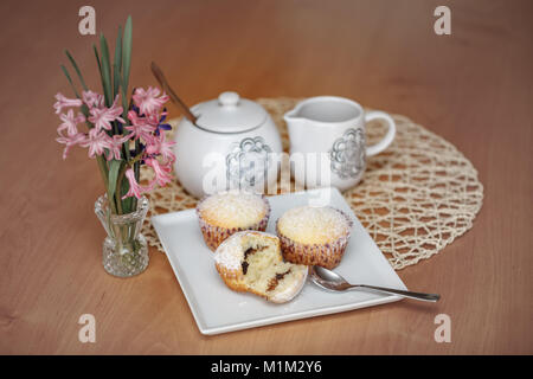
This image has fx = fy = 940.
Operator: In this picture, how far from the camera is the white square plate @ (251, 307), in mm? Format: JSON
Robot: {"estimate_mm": 837}
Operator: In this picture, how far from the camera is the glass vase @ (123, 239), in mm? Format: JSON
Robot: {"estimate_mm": 883}
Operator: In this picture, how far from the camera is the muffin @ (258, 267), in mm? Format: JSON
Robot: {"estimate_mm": 861}
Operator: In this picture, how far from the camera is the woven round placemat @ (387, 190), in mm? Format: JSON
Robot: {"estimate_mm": 1022}
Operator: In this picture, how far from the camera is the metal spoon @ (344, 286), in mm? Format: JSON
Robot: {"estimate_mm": 848}
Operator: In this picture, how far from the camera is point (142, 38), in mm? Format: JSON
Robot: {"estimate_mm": 1359}
